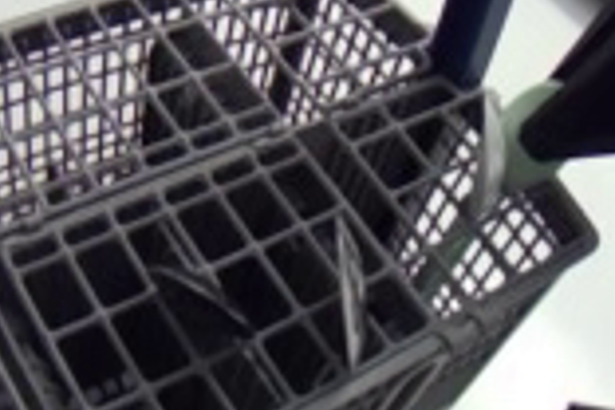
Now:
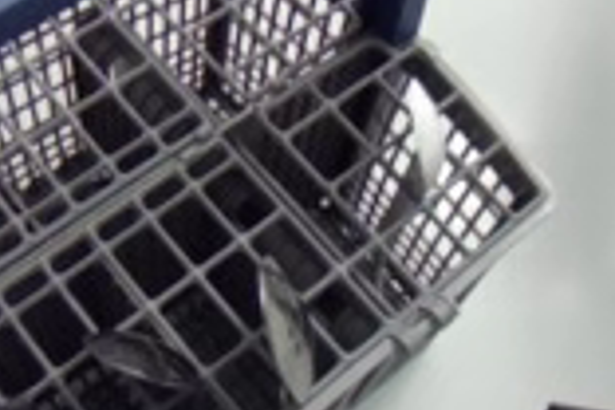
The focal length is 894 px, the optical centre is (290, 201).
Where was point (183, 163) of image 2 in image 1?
[254, 150]
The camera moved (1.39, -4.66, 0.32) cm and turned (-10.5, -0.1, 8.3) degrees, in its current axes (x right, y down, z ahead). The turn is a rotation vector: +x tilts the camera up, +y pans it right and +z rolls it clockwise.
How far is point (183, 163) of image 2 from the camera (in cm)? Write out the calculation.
Same point in image 1: (254, 150)
Lens distortion: small
Without the rotation = (254, 150) rotated by (10.5, 0.1, -8.3) degrees = (235, -12)
Shift in y = -12 − 163 = -175 px
Pixels from centre = -12 − 201 = -213 px
Depth = (focal length × move down − pixels from centre × move ahead) / shift = (894 × (-4.66) − (-213) × 0.32) / (-175) = (-4166.04 − (-68.16)) / (-175) = -4097.88 / (-175) = 23.4 cm
